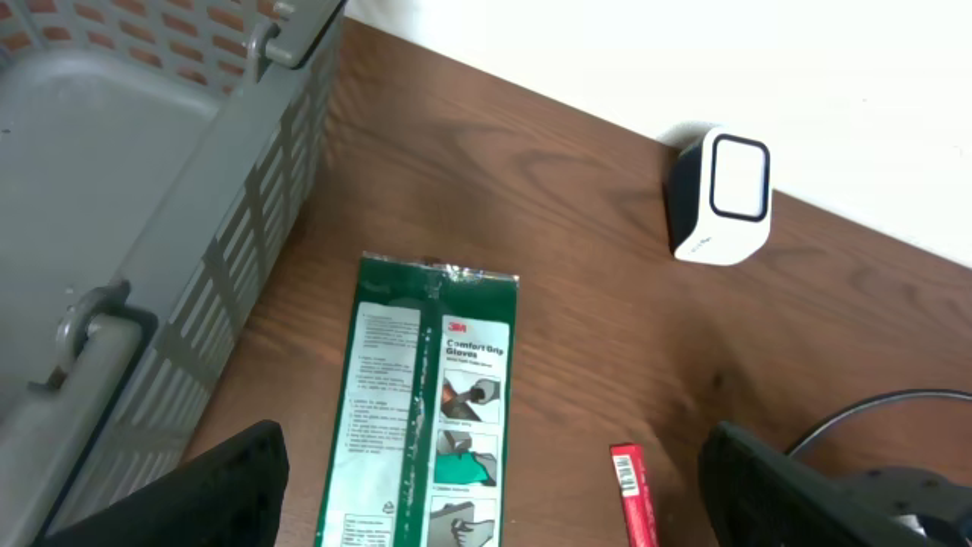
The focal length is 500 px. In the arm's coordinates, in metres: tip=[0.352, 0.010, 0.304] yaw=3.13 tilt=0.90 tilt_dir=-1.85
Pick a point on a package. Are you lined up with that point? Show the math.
Package: at (413, 491)
Going straight down, the gripper lands at: (357, 475)
Error right in the picture ≈ 0.042 m
Error up in the picture ≈ -0.011 m
Picture right, in the arm's axes = (cos(yaw), sin(yaw)) = (cos(3.13), sin(3.13)) = (-1.000, 0.012)
Picture up, in the arm's axes = (-sin(yaw), cos(yaw)) = (-0.012, -1.000)
Move = error right × picture right + error up × picture up = 0.042 × (-1.000, 0.012) + (-0.011) × (-0.012, -1.000) = (-0.042, 0.012) m
Goal = tip + move = (0.352, 0.010) + (-0.042, 0.012) = (0.310, 0.022) m
Distance to move = √((-0.042)² + 0.012²) = 0.044 m
Lined up (within 0.02 m)? 0.044 ≥ 0.02, so no
